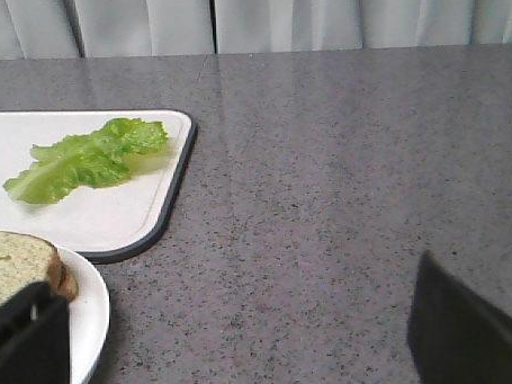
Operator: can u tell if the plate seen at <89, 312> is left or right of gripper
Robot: Left
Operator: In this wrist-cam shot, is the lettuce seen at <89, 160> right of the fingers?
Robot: No
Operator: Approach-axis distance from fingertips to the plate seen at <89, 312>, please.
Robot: 20.8 centimeters
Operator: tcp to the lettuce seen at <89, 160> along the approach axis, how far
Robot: 38.0 centimeters
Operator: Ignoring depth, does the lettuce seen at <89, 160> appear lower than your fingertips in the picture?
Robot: No
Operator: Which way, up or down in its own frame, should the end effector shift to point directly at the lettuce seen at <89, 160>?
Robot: Down
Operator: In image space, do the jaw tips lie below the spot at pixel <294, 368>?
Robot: No
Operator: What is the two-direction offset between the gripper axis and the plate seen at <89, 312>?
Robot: Left: 9.3 centimeters and down: 14.7 centimeters
